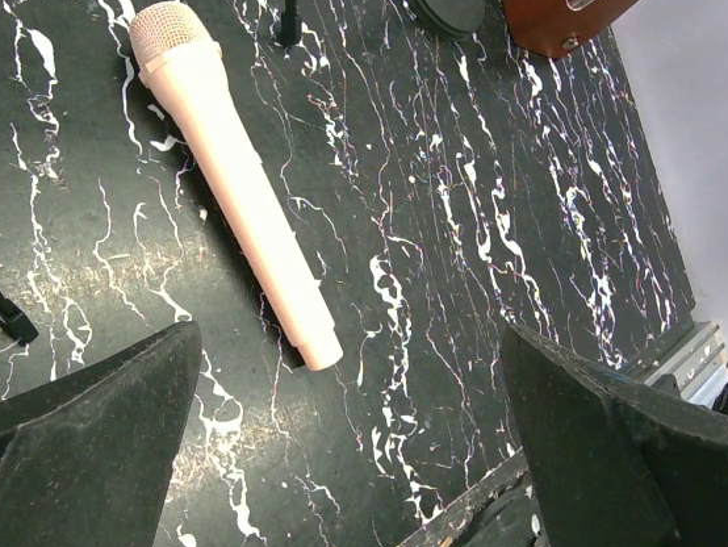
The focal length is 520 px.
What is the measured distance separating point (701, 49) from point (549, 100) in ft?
0.932

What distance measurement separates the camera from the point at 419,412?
0.398 m

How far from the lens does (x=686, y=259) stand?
2.531 feet

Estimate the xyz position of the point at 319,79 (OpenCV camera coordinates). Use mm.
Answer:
(-34, -150, 396)

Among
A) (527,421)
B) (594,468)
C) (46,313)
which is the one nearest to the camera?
(594,468)

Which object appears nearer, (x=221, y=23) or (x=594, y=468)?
(x=594, y=468)

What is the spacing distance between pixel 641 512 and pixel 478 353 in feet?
1.243

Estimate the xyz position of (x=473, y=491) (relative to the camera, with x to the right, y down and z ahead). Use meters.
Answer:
(0.090, 0.178, 0.421)

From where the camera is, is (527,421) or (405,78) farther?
(405,78)

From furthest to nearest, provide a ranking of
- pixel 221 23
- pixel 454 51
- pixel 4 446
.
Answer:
pixel 454 51, pixel 221 23, pixel 4 446

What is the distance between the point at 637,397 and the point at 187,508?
0.265 m

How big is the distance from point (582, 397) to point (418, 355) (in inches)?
12.29

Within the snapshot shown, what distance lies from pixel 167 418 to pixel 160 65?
225 millimetres

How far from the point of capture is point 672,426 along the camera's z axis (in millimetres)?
75

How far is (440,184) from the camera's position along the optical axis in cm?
45.9

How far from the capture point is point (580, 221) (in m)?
0.597

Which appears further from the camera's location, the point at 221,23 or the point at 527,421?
the point at 221,23

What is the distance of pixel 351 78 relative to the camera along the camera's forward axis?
41.7 centimetres

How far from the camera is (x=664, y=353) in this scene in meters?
0.680

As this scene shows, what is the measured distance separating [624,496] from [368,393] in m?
0.296

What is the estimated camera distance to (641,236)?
0.689m

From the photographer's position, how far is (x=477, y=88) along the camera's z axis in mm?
519

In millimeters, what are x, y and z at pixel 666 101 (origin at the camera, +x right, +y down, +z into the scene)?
(440, -249, 745)
